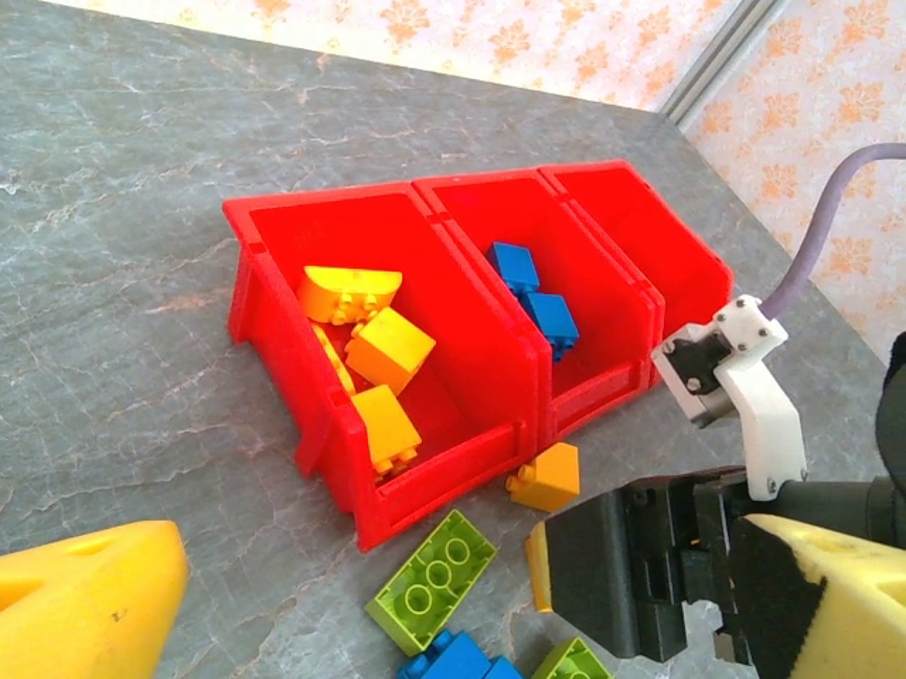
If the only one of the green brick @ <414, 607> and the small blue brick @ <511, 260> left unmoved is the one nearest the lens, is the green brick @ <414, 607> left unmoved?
yes
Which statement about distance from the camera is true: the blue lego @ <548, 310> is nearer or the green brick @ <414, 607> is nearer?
the green brick is nearer
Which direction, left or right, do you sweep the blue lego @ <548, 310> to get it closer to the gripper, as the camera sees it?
left
